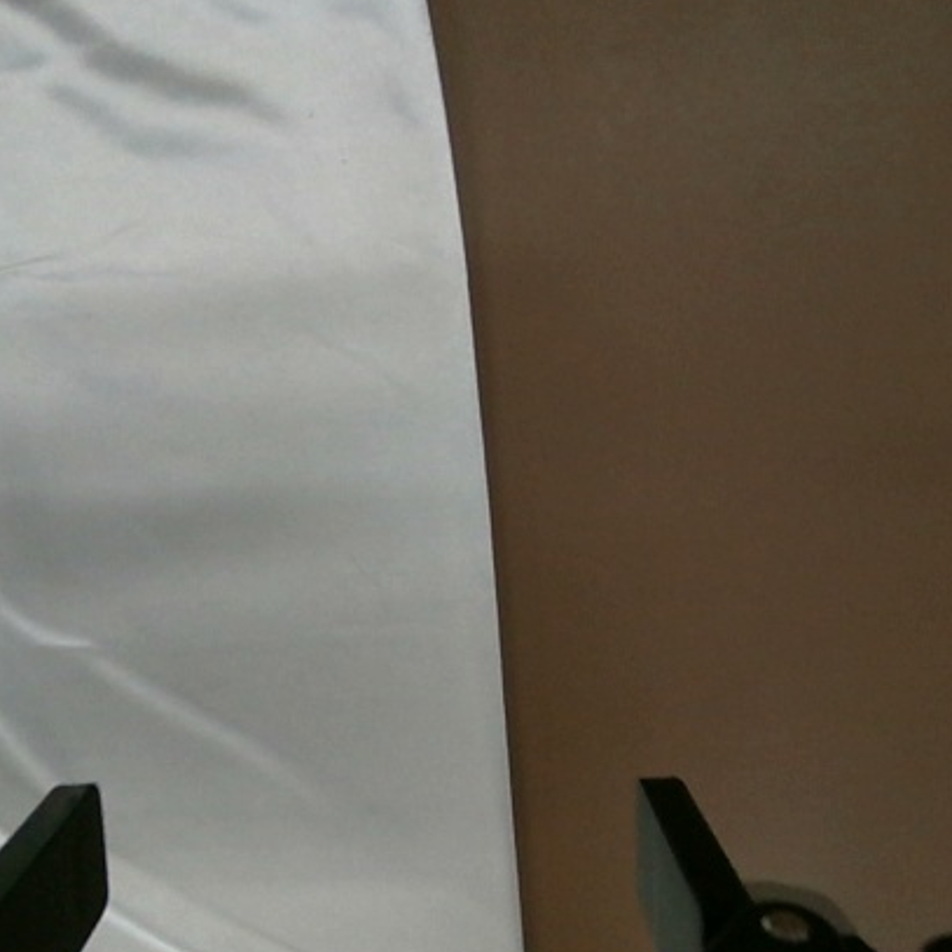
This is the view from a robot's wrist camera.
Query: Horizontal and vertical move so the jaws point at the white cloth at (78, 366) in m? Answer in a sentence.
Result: To line the gripper up with the white cloth, it should move 0.160 m to the left and 0.075 m up.
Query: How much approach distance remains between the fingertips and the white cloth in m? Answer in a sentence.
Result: The remaining forward travel before the fingers are even with the white cloth is 0.290 m.
